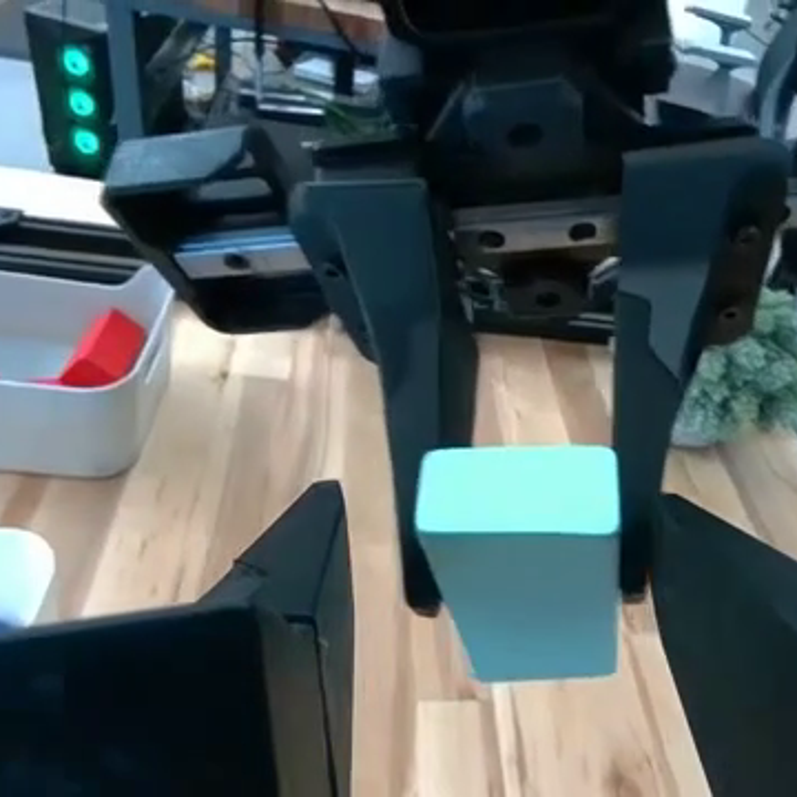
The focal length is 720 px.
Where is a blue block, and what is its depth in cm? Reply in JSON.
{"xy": [516, 505], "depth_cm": 10.4}
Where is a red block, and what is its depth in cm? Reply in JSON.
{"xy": [114, 342], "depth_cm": 49.3}
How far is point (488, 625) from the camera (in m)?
0.127
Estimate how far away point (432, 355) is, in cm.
14.0
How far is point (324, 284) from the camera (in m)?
0.156
